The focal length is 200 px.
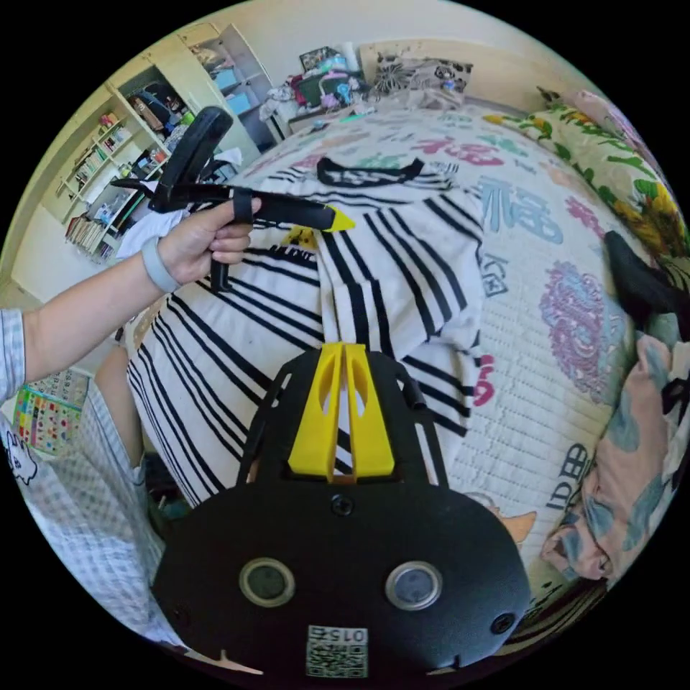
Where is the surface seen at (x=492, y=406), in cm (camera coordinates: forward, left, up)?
(11.9, -10.5, -3.9)

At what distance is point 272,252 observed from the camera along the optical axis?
23.0 centimetres

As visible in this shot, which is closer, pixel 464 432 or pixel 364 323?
pixel 464 432

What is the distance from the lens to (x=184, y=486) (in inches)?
6.83

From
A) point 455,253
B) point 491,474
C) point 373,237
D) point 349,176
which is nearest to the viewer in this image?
point 491,474

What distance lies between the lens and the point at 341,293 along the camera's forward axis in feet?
0.570

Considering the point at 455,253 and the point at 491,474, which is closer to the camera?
the point at 491,474

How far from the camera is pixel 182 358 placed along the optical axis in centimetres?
23.4

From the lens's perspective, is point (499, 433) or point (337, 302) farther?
point (337, 302)

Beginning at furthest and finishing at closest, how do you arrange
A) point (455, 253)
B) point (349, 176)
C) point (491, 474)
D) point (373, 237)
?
point (349, 176) → point (373, 237) → point (455, 253) → point (491, 474)

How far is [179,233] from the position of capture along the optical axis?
0.441 ft

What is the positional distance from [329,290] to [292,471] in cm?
15.8

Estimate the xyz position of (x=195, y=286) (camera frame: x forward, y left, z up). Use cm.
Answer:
(27.5, 25.1, 10.8)

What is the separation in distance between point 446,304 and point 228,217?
202 millimetres

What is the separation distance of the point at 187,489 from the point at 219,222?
30.4cm

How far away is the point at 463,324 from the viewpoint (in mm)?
133

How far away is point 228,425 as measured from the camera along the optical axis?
0.575ft

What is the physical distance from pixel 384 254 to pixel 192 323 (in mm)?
276

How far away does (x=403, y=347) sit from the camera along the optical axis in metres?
0.142

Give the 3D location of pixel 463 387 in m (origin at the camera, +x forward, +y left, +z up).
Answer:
(0.124, -0.081, -0.025)

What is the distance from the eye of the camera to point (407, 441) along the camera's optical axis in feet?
0.215

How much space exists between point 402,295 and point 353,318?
0.045m

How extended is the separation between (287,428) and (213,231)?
19.1 cm
